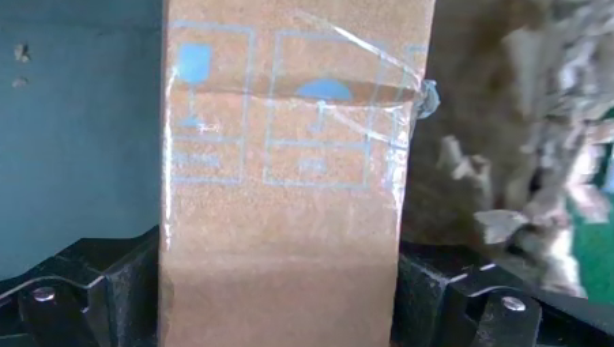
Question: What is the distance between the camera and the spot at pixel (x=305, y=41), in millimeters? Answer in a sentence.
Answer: The spot at pixel (x=305, y=41) appears at a camera distance of 117 millimeters.

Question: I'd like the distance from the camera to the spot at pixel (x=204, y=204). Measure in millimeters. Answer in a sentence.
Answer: The depth of the spot at pixel (x=204, y=204) is 121 millimeters.

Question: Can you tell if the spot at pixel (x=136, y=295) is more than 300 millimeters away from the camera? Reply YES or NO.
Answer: NO

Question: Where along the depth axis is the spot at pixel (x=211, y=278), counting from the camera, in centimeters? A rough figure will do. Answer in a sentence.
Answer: Along the camera's viewing axis, the spot at pixel (x=211, y=278) is 12 centimeters out.

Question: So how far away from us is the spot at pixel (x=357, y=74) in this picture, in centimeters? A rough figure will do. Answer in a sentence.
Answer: Relative to the camera, the spot at pixel (x=357, y=74) sits at a depth of 12 centimeters.

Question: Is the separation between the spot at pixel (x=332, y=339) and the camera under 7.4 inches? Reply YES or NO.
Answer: YES

